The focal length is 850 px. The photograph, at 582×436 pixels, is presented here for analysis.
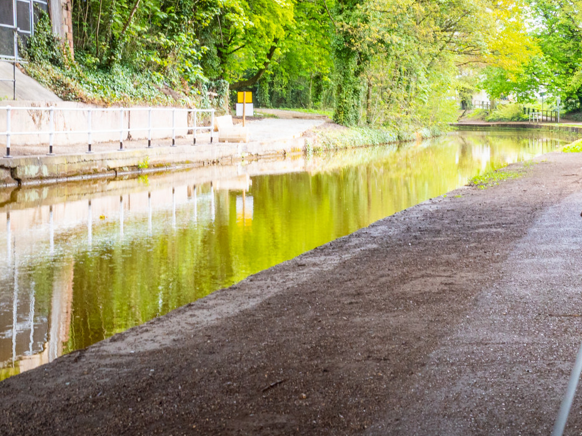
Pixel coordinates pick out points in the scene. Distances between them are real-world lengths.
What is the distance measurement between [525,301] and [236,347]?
1.94 m

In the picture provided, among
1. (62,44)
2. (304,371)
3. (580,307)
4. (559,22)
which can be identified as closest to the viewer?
(304,371)

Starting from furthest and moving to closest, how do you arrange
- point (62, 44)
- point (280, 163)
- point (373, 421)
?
point (62, 44)
point (280, 163)
point (373, 421)

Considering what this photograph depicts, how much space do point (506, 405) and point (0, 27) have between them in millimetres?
27648

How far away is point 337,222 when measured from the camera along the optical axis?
12.1 metres

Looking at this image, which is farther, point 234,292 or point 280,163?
point 280,163

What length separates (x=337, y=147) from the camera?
29.9 metres

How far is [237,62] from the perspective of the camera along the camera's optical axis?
42908 mm

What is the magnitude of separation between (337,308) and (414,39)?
30.3m

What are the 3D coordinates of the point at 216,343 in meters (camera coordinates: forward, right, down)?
(4.96, -0.40, 0.69)

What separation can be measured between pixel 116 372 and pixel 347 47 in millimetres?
30687

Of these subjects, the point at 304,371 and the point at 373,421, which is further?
the point at 304,371

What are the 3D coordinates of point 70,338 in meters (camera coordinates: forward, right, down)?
(6.13, -1.48, 0.80)

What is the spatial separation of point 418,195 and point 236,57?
92.7 feet

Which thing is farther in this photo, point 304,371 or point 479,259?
point 479,259

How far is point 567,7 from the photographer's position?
2551 inches

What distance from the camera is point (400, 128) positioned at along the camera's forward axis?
3745 centimetres

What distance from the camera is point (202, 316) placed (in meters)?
5.63

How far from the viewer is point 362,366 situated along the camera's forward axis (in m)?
4.33

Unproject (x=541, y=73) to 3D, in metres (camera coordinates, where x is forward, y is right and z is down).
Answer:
(68.13, 20.85, -11.98)

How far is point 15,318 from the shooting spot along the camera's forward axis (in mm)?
6684

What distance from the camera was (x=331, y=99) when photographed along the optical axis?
48.1 m

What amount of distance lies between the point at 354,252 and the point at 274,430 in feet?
14.4
